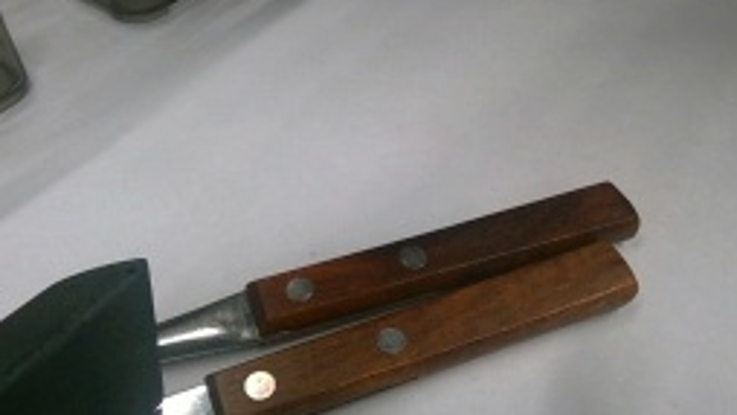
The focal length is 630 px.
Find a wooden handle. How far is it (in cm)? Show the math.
Position in the image: (381, 352)
Opposite edges: (214, 410), (629, 267)
Span in the image = √((629 - 214)² + (410 - 267)²) = 439 px
Real span ≈ 9.9 cm
Distance = focal length × real span / span in the image = 630 × 9.9 / 439 = 14.2 cm
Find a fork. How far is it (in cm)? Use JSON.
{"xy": [306, 300], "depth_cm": 13.6}
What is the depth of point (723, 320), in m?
0.16
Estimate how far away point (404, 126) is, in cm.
18.7
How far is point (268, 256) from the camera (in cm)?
15.4
